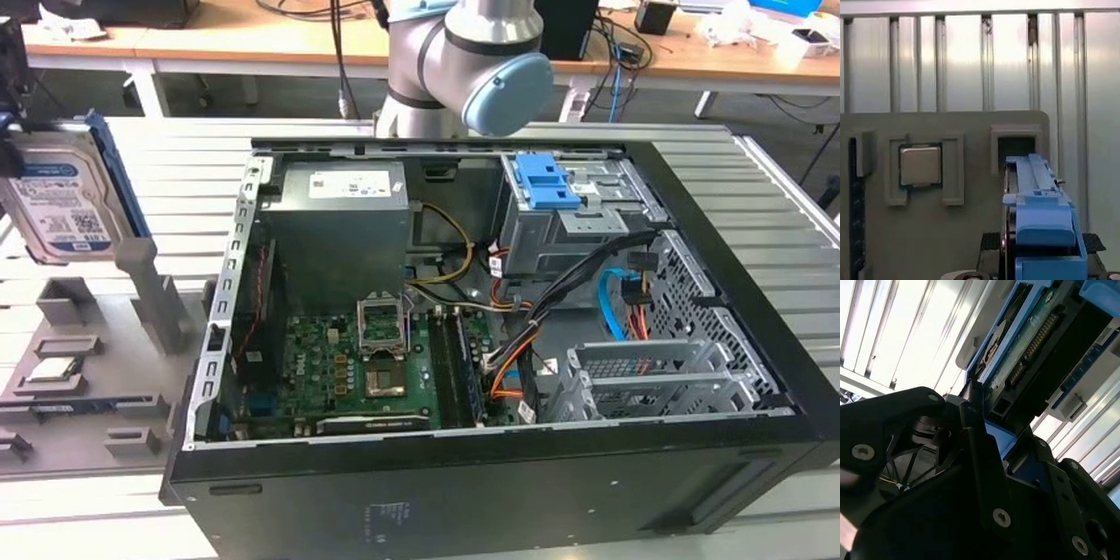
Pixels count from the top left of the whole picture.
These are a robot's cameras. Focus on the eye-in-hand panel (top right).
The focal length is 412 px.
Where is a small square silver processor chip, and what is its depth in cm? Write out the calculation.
Location: (921, 164)
Endpoints: (920, 145), (920, 186)
Span in pixels = 186 - 145 = 41 px
Physical span ≈ 3.4 cm
Depth = focal length × physical span / span in pixels = 412 × 3.4 / 41 = 34.2 cm
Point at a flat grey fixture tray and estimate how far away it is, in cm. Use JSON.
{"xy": [923, 256], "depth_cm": 34.1}
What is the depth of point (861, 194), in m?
0.335
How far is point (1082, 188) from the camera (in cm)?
35.4
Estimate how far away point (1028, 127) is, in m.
0.336
